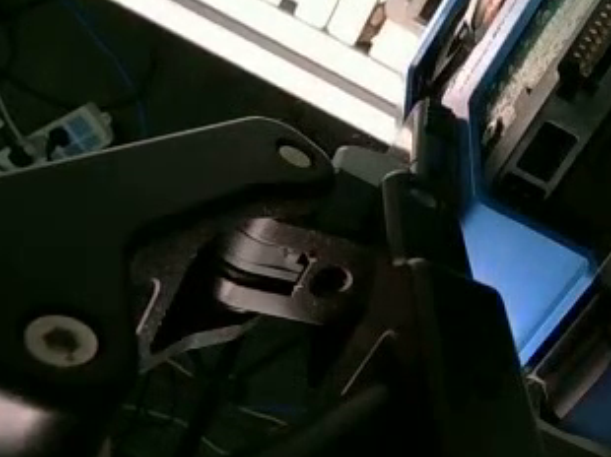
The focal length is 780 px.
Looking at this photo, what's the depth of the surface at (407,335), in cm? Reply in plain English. Seen from the camera, the surface at (407,335) lies at a depth of 8.9 cm.
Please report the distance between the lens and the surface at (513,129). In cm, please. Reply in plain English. Measured from the camera, the surface at (513,129) is 12.9 cm away.
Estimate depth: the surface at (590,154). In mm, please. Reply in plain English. From where the picture was taken, the surface at (590,154) is about 120 mm away.
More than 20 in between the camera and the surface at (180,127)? yes
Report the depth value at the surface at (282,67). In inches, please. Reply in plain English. The surface at (282,67) lies at roughly 15.6 in from the camera.
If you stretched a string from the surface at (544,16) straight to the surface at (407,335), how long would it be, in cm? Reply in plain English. The surface at (544,16) and the surface at (407,335) are 8.0 cm apart.
